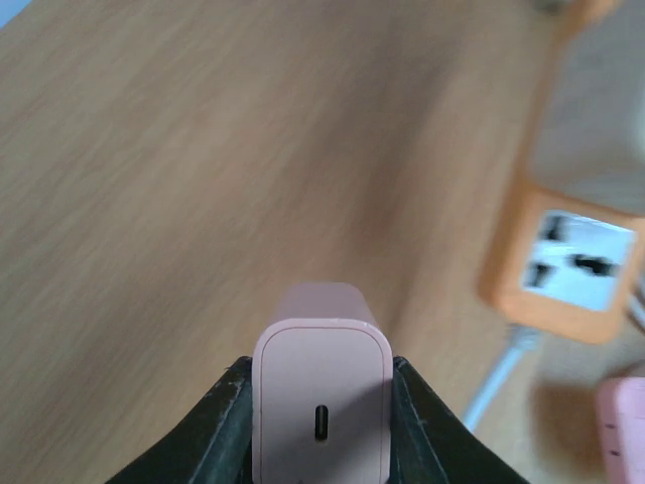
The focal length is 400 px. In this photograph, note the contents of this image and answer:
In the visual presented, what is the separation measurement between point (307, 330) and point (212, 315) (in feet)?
0.67

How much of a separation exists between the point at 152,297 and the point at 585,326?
0.25 meters

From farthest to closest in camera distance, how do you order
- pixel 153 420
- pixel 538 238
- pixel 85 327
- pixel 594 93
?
pixel 85 327 > pixel 153 420 > pixel 538 238 > pixel 594 93

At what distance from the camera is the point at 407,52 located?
1.159 feet

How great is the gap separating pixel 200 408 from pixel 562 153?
11.9 cm

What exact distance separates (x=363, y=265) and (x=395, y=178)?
7.6 centimetres

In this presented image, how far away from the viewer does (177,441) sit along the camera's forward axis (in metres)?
0.06

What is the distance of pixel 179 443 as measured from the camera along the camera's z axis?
0.200 feet

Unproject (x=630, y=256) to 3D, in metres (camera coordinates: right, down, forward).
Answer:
(0.109, 0.006, 0.137)

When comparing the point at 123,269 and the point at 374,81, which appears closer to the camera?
the point at 123,269

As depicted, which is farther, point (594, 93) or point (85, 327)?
point (85, 327)

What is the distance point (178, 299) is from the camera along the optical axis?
0.27m

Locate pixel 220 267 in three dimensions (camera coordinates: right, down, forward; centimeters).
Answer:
(-7.1, 2.0, 28.1)

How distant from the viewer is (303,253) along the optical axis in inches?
11.20

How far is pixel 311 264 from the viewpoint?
282 mm

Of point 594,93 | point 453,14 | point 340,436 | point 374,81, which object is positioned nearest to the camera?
point 340,436

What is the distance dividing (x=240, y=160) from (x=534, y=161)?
0.755 feet

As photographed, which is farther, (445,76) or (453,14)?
(453,14)

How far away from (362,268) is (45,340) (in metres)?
0.22

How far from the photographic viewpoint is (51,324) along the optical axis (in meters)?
0.27

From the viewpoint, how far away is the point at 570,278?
5.58 inches

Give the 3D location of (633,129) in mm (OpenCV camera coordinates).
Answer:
(75, -26, 93)

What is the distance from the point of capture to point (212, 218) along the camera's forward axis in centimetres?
29.6
